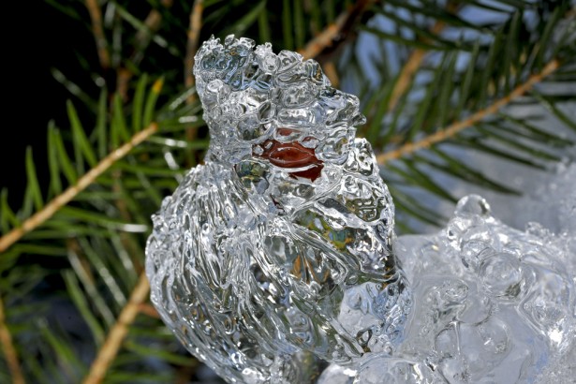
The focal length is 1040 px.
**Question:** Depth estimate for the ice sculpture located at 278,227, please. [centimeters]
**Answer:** Roughly 26.3 cm

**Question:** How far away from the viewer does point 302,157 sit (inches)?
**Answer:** Roughly 10.1 in

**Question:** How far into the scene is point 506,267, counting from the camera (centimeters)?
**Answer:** Roughly 26.7 cm

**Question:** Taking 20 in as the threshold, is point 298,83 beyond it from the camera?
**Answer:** No

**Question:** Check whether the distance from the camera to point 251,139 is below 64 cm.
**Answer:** Yes

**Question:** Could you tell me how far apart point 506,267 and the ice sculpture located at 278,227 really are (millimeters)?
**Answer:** Roughly 59 mm

